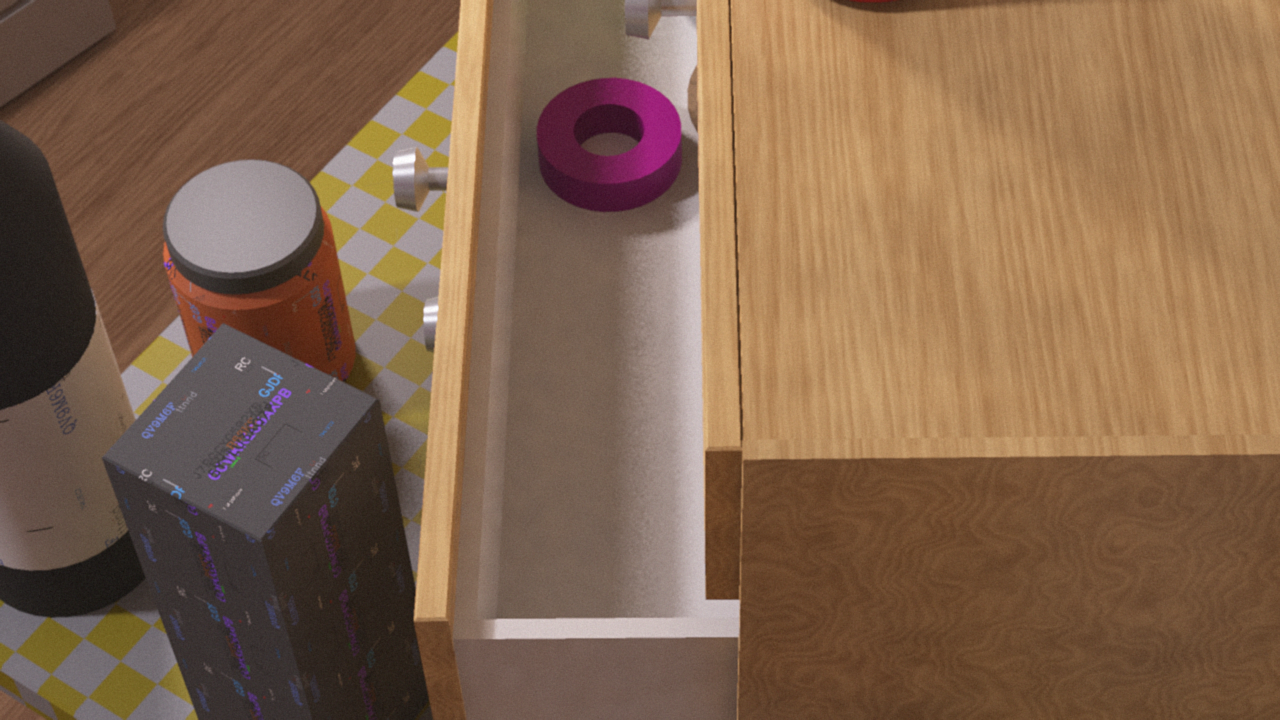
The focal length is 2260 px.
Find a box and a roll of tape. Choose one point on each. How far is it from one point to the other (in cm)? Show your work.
Box: pixel (273, 539), depth ~ 79.1 cm
Roll of tape: pixel (613, 173), depth ~ 100.0 cm
Gap across the image ~ 18.6 cm
Depth gap = 100.0 - 79.1 = 20.9 cm
Total distance = sqrt(gap across the image**2 + depth gap**2) = sqrt(18.6**2 + 20.9**2) = 28.0 cm
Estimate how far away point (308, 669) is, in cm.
86.2
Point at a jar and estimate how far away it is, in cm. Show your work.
Pixel: (259, 263)
Opposite edges: (174, 295), (338, 262)
Span in the image = sqrt((338 - 174)**2 + (295 - 262)**2) = 167 px
Actual span ~ 7.5 cm
Distance from the camera = focal length * actual span / span in the image = 2260 * 7.5 / 167 = 101.5 cm
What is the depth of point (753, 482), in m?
0.696
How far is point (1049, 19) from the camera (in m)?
0.799
